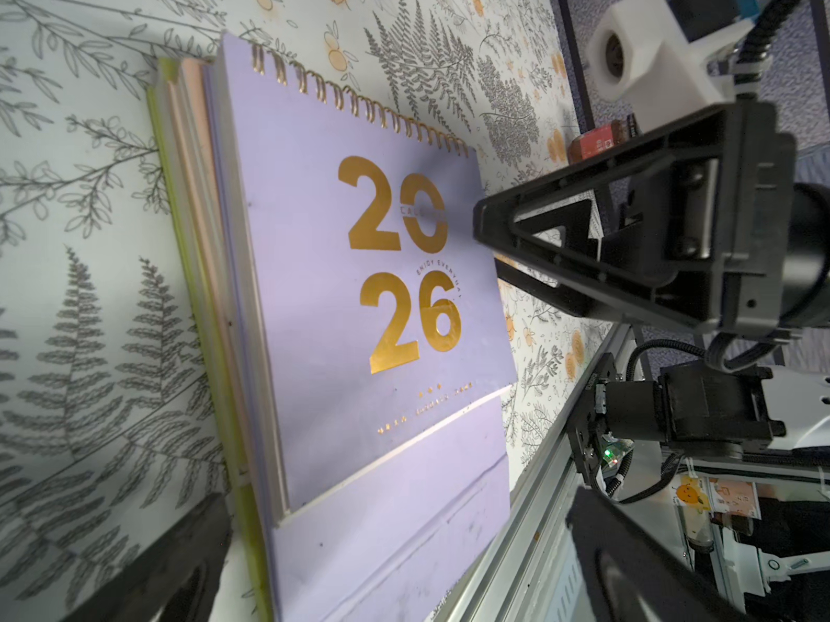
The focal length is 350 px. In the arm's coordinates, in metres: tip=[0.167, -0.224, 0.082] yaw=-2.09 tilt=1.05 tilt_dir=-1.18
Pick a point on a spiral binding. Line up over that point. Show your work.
Spiral binding: pixel (373, 108)
Going straight down, the gripper lands at: (337, 492)
Gap right in the image ≈ 0.005 m
Gap up in the image ≈ 0.141 m
Image right, in the arm's axes = (cos(yaw), sin(yaw)) = (cos(-2.09), sin(-2.09)) = (-0.496, -0.868)
Image up, in the arm's axes = (-sin(yaw), cos(yaw)) = (0.868, -0.496)
Move = gap right × image right + gap up × image up = 0.005 × (-0.496, -0.868) + 0.141 × (0.868, -0.496) = (0.120, -0.074) m
Target = tip + move = (0.167, -0.224) + (0.120, -0.074) = (0.287, -0.298) m
Length of the move = √(0.120² + (-0.074)²) = 0.141 m
Lined up to begin with (within 0.02 m)? 0.141 ≥ 0.02, so no
